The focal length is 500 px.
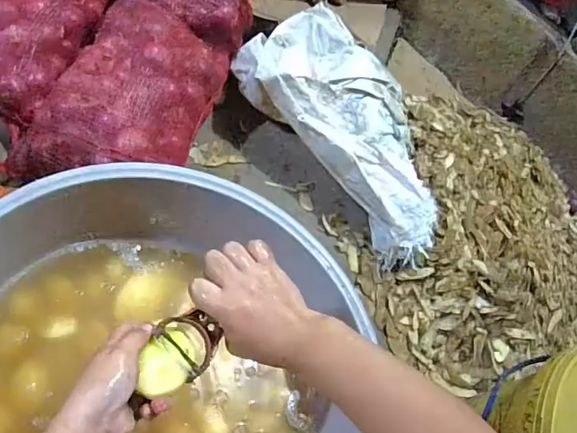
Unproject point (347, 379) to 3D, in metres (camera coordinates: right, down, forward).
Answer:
(0.054, 0.131, 0.397)

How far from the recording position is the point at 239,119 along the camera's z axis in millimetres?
975

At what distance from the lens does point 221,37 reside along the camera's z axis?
878 millimetres

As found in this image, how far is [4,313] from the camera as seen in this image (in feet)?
1.86

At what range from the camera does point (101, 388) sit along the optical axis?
344 mm

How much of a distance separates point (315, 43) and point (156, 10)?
32.2 centimetres

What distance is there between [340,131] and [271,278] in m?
0.46

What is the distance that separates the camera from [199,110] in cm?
82.8

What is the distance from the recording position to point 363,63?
97.9cm

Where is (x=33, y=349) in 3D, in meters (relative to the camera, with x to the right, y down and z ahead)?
(-0.319, 0.168, 0.554)

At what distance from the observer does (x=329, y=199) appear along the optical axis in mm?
950

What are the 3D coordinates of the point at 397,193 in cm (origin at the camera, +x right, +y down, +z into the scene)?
(18.7, -4.1, 83.5)

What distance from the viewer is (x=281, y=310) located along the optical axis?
0.42 m

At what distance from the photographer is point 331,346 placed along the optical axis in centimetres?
40.6
